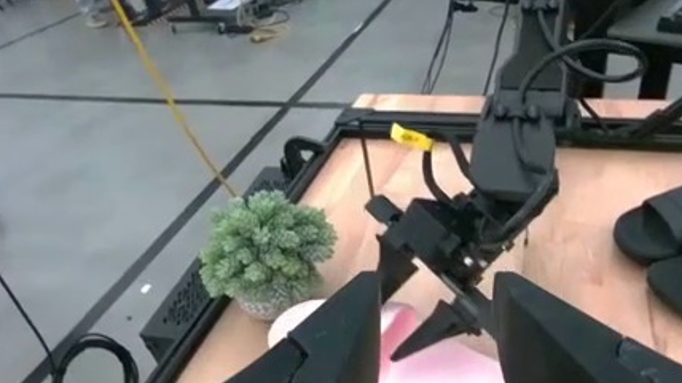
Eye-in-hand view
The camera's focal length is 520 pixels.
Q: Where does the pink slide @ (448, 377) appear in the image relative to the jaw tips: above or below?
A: below
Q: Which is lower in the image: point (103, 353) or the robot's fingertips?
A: point (103, 353)
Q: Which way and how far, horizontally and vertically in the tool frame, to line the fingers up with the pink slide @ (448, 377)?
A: 35 mm to the right / 232 mm down
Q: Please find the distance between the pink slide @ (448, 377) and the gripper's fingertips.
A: 359 mm
